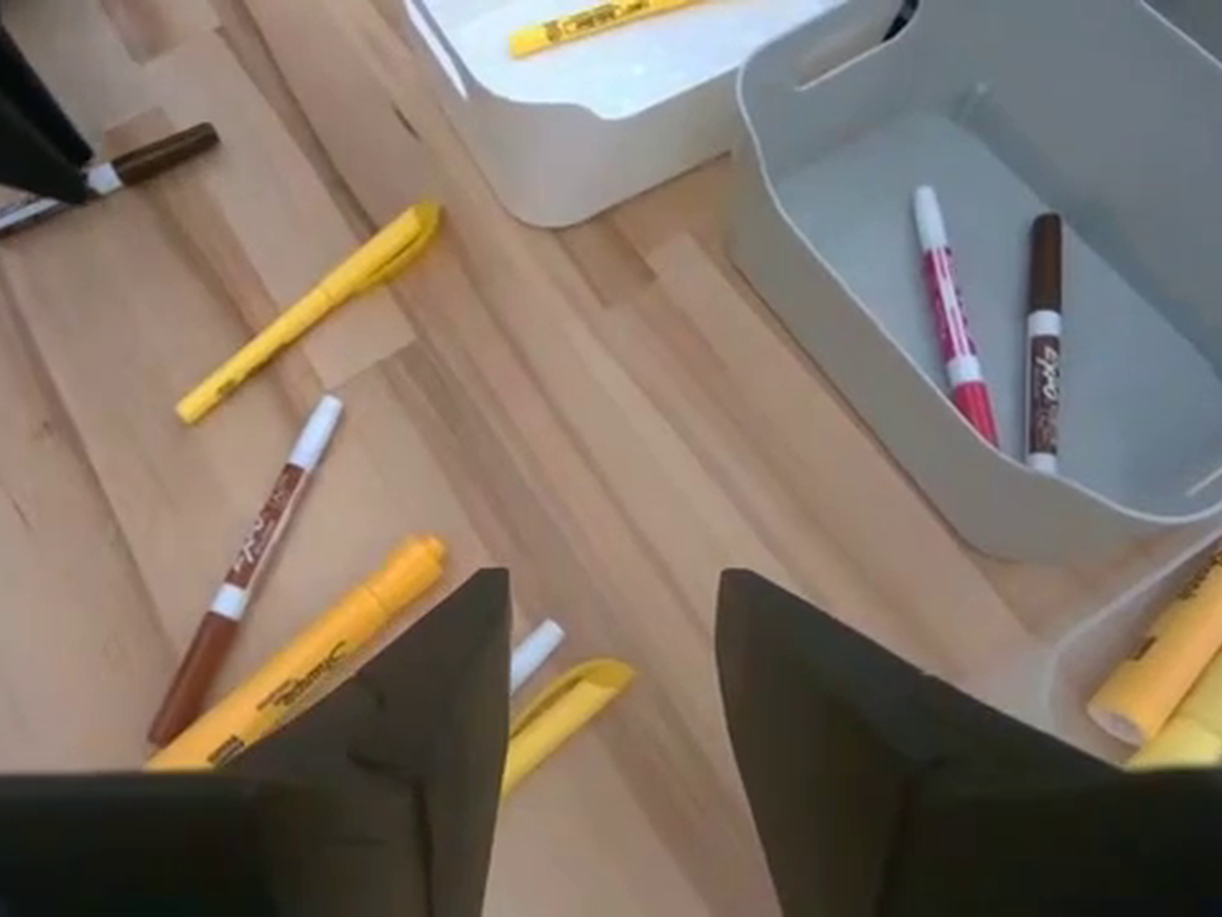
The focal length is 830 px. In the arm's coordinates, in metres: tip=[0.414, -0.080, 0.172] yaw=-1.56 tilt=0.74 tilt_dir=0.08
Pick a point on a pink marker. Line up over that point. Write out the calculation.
Pink marker: at (945, 304)
Spot straight below the gripper: (610, 719)
Offset right in the picture ~ 0.133 m
Offset up in the picture ~ 0.152 m
Picture right, in the arm's axes = (cos(yaw), sin(yaw)) = (cos(-1.56), sin(-1.56)) = (0.011, -1.000)
Picture up, in the arm's axes = (-sin(yaw), cos(yaw)) = (1.000, 0.011)
Move = offset right * picture right + offset up * picture up = 0.133 * (0.011, -1.000) + 0.152 * (1.000, 0.011) = (0.153, -0.131) m
New position = tip + move = (0.414, -0.080) + (0.153, -0.131) = (0.567, -0.211) m
Length of the move = sqrt(0.153**2 + (-0.131)**2) = 0.201 m
Lined up to begin with (within 0.02 m)? 0.201 >= 0.02, so no
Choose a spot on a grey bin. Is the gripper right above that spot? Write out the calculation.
Grey bin: at (1162, 281)
Spot straight below the gripper: (610, 719)
Offset right in the picture ~ 0.215 m
Offset up in the picture ~ 0.158 m
Picture right, in the arm's axes = (cos(yaw), sin(yaw)) = (cos(-1.56), sin(-1.56)) = (0.011, -1.000)
Picture up, in the arm's axes = (-sin(yaw), cos(yaw)) = (1.000, 0.011)
Move = offset right * picture right + offset up * picture up = 0.215 * (0.011, -1.000) + 0.158 * (1.000, 0.011) = (0.160, -0.213) m
New position = tip + move = (0.414, -0.080) + (0.160, -0.213) = (0.574, -0.293) m
Length of the move = sqrt(0.160**2 + (-0.213)**2) = 0.266 m
Lined up (within 0.02 m)? 0.266 >= 0.02, so no
